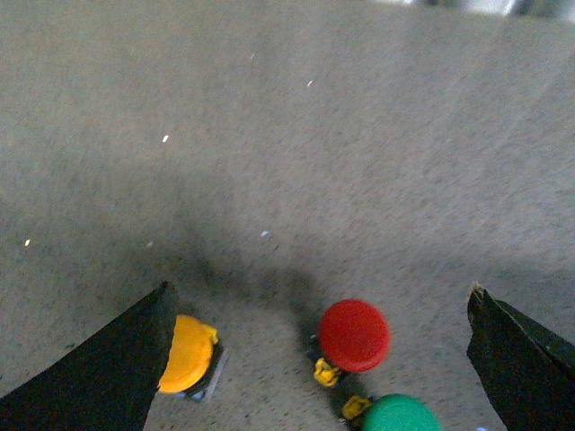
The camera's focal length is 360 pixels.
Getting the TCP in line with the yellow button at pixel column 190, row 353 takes 59 mm to the left and 83 mm down.
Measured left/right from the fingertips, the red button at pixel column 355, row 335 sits 27 mm to the right.
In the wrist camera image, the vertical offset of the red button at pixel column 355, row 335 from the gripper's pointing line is 79 mm down.
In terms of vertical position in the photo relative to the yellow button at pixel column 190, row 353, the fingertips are further up.
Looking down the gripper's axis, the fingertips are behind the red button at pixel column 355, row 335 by 57 mm.
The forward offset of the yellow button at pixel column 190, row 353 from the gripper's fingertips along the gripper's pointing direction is 49 mm.
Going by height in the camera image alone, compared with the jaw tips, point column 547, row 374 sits lower.
